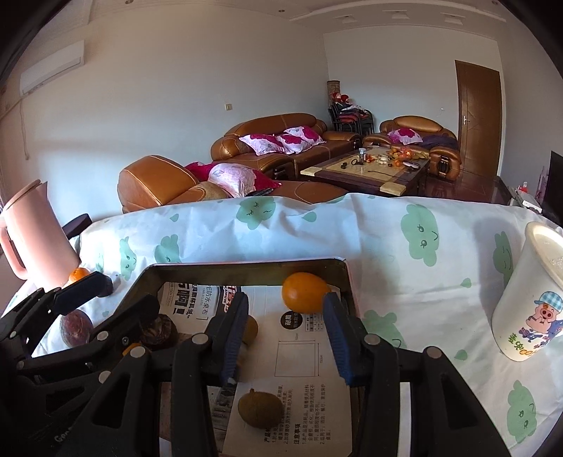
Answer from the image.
Nearer to camera: the point at (260, 292), or the point at (180, 127)?
Answer: point at (260, 292)
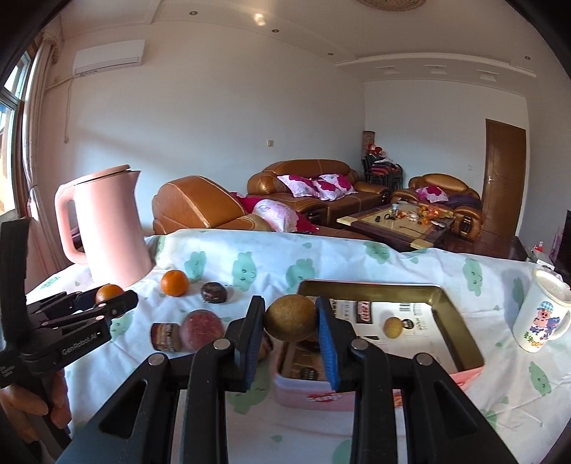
Nearer to camera: the point at (198, 191), or the point at (383, 177)?
Answer: point at (198, 191)
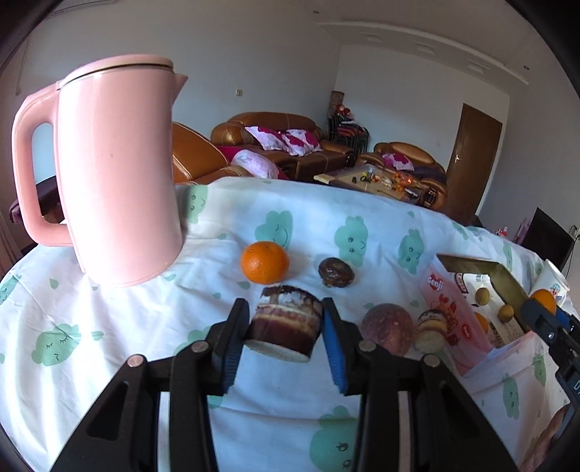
Nearer to camera: the point at (294, 90), or the point at (272, 72)?
Answer: point at (272, 72)
